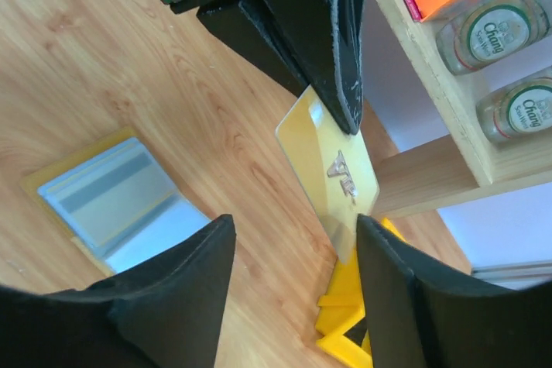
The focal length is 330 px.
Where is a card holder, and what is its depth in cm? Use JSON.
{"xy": [115, 202], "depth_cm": 29.0}
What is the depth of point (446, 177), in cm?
44.0
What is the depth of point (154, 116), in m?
0.350
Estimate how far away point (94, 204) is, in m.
0.278
